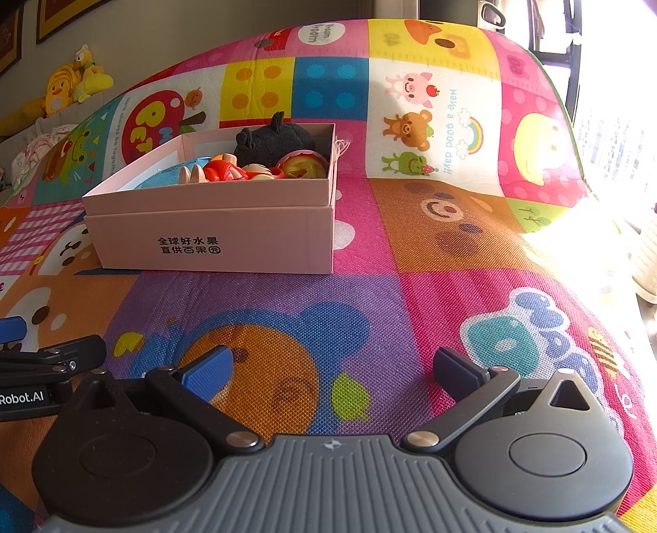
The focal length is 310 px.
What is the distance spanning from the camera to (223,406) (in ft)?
0.435

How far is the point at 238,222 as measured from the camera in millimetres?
182

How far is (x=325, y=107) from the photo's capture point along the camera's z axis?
35.9 cm

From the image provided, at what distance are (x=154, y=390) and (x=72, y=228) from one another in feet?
1.207

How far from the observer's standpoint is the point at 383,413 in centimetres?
13.3

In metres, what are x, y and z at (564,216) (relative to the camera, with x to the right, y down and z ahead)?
(0.352, -0.093, 0.362)

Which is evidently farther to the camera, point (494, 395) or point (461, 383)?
point (461, 383)

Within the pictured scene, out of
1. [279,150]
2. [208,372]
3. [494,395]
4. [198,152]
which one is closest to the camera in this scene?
[494,395]

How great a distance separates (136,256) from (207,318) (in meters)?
0.092

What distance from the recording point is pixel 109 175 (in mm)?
358

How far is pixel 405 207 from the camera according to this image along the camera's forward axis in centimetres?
29.6

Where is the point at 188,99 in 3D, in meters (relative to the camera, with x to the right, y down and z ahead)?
(-0.207, -0.256, 0.349)

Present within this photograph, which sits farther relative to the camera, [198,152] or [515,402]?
[198,152]

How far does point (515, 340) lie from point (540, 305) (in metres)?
0.047

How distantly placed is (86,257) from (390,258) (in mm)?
290

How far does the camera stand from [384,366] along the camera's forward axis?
6.09 inches

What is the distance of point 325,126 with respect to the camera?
1.034 feet

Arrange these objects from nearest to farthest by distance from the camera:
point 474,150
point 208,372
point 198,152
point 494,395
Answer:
point 494,395
point 208,372
point 198,152
point 474,150

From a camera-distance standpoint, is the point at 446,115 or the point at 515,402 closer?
the point at 515,402

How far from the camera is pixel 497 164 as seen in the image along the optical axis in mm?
388

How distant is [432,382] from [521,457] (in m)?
0.103

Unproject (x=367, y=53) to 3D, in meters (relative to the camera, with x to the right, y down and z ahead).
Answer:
(0.048, -0.312, 0.342)

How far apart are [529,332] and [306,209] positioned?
0.526 feet
